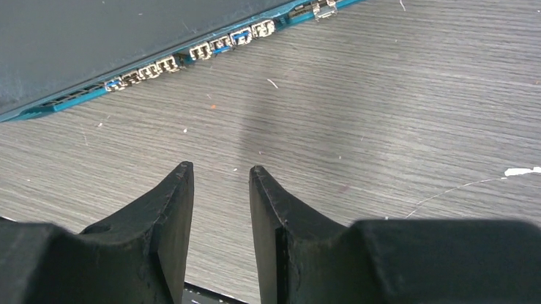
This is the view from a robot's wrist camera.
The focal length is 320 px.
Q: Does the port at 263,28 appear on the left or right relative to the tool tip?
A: Right.
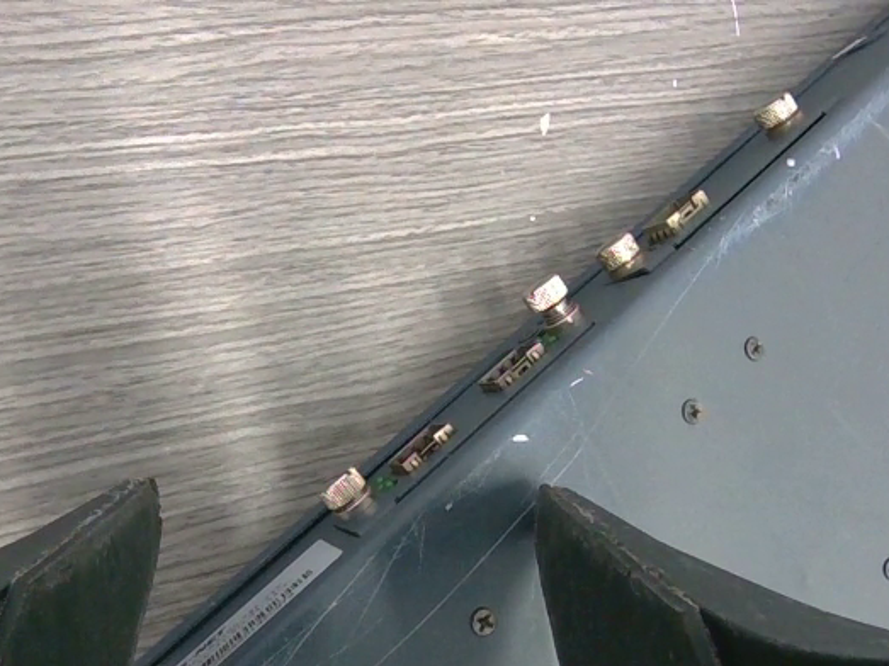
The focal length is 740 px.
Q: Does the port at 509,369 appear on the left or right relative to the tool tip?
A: Right.
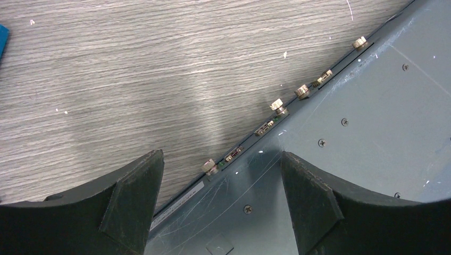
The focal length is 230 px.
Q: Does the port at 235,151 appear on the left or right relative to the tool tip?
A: Right.
